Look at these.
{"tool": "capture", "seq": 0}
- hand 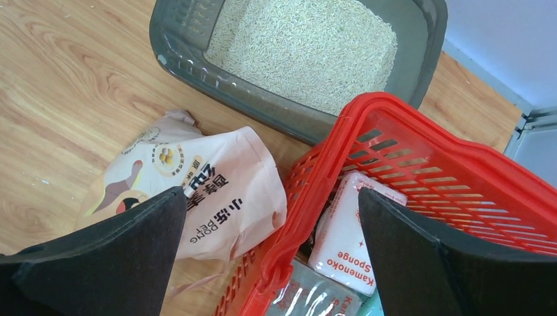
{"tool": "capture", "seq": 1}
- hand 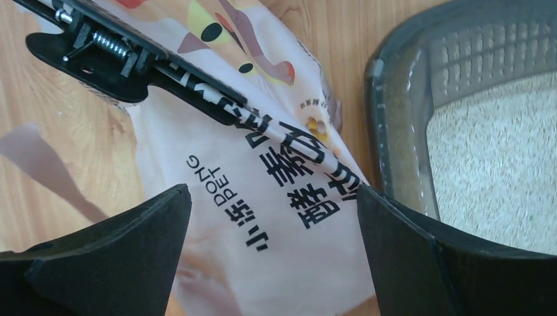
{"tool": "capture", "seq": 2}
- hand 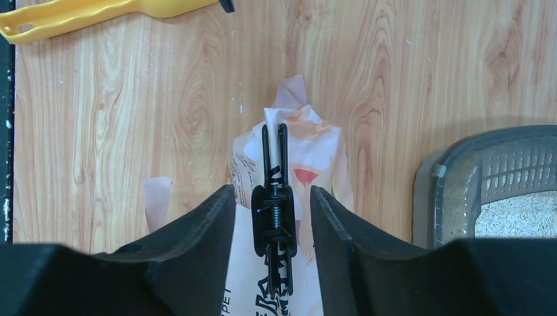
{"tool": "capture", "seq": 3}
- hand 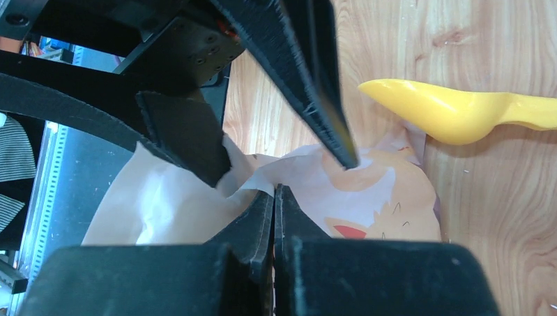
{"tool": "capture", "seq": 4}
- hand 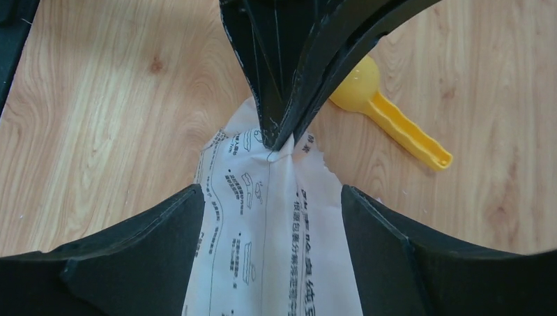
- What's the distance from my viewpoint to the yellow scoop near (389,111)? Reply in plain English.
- Its depth is about 13.3 inches.
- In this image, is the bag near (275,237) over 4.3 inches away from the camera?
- Yep
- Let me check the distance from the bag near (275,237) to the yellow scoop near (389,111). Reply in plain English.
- Roughly 9.5 inches in a straight line.
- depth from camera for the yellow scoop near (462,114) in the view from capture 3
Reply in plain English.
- I'd say 9.4 inches.
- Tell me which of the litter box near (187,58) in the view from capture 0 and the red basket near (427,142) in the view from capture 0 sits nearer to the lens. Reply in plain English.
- Closer: the red basket
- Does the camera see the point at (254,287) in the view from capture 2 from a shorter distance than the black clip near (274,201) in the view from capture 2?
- Nope
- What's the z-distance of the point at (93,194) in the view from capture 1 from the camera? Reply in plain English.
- About 10.3 inches.
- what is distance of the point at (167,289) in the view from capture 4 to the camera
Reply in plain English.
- The depth is 4.0 inches.
